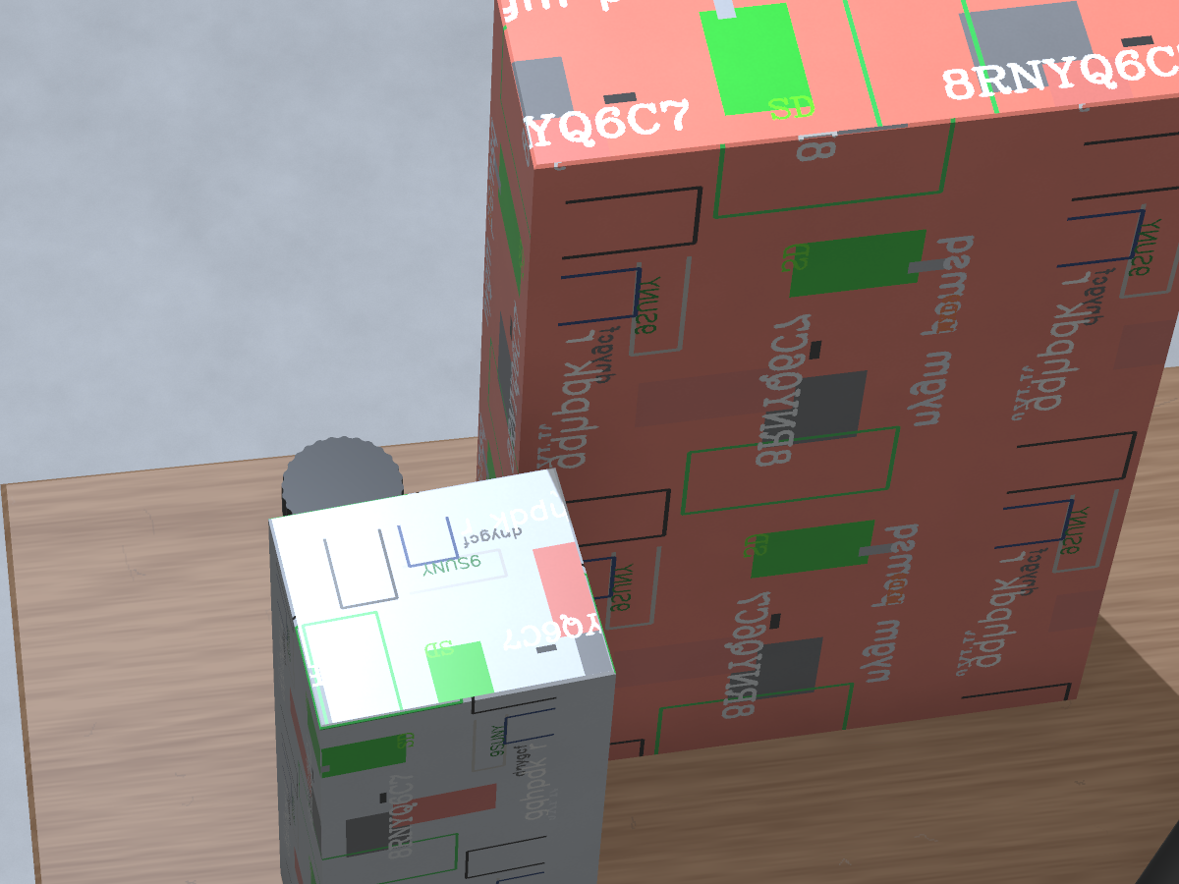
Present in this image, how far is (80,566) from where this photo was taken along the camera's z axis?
133.4cm

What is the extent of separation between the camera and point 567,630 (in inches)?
43.20

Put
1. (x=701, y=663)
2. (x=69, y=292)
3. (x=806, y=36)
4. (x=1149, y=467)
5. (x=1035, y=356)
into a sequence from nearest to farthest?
(x=806, y=36) < (x=1035, y=356) < (x=701, y=663) < (x=1149, y=467) < (x=69, y=292)

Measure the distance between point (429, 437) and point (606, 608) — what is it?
1190mm

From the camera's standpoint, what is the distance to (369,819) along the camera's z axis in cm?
112.2

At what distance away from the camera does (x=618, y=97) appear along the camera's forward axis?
1.06 metres

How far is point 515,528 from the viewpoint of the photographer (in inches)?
43.90

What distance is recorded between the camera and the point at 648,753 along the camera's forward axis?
1.30 m

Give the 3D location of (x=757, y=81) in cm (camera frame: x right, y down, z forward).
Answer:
(4.3, -9.3, 107.0)

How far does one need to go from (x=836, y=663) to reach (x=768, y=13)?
10.42 inches

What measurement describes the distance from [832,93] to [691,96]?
36mm

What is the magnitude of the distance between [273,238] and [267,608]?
3.869 ft

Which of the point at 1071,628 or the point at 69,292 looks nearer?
the point at 1071,628

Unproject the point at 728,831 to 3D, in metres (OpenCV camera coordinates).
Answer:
(0.043, 0.120, 1.288)

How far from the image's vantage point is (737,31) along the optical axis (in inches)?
42.49

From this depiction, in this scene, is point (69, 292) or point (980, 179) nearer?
point (980, 179)

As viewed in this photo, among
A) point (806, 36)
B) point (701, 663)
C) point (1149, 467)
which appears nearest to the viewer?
point (806, 36)

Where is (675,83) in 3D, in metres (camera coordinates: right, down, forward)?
(0.022, -0.092, 1.068)

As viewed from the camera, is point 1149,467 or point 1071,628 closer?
point 1071,628

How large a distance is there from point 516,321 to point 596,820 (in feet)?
0.47

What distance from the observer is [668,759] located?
1302mm

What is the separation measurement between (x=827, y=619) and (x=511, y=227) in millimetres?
203

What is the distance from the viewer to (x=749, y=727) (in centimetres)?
129.8
